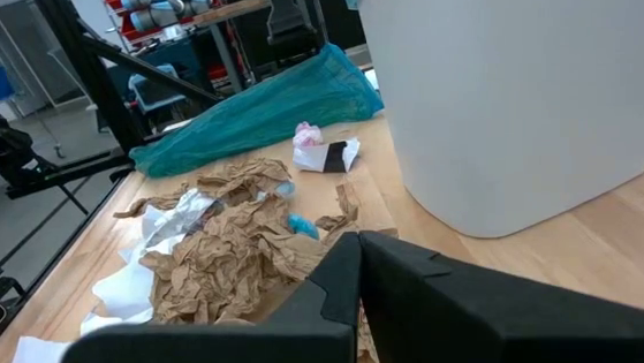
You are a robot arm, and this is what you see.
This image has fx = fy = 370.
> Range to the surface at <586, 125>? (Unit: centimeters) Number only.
25.8
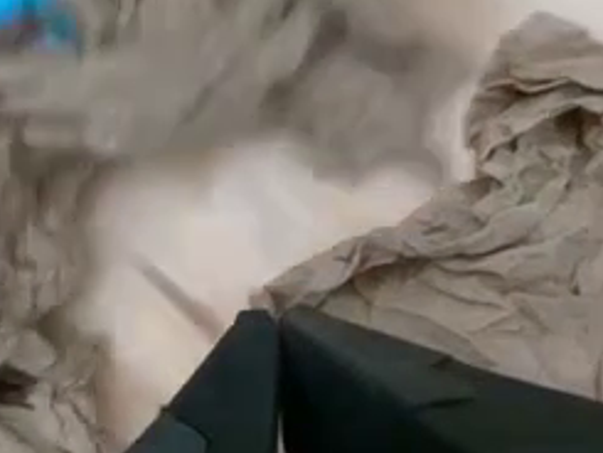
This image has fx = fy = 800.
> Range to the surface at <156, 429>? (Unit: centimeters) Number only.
7.1
